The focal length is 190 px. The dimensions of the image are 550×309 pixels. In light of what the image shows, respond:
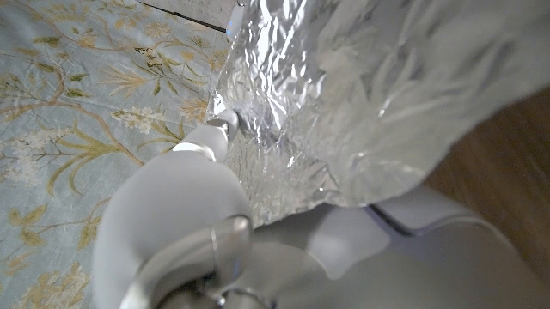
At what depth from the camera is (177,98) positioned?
54.1 cm

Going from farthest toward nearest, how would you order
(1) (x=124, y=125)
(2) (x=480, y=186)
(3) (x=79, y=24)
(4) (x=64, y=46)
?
1. (3) (x=79, y=24)
2. (4) (x=64, y=46)
3. (1) (x=124, y=125)
4. (2) (x=480, y=186)

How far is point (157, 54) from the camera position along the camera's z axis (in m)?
0.590

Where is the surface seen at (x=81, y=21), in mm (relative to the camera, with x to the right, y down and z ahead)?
(-535, -357, 540)

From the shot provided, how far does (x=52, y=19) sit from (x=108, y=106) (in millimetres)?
311

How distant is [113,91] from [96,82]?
39 mm

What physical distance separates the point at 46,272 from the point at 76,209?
87 millimetres

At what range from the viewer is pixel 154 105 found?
1.634 feet

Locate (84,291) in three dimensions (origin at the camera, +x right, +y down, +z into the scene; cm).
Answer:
(-28.3, 18.5, 29.1)

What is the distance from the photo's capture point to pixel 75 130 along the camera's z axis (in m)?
0.389

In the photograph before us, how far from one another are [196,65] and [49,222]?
0.507m

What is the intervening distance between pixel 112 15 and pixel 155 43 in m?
0.147

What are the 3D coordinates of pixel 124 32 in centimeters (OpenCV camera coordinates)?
(-44.6, -35.6, 58.1)

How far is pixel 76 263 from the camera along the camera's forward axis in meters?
0.299

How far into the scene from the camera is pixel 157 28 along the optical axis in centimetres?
63.8

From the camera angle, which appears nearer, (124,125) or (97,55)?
(124,125)

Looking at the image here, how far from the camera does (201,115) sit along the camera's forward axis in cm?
54.5

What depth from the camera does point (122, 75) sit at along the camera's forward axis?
19.85 inches

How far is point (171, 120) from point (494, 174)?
1.834 feet

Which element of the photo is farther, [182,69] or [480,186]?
[182,69]

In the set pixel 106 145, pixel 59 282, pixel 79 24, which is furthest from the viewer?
pixel 79 24

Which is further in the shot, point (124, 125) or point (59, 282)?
point (124, 125)

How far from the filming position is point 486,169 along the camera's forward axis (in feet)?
0.435
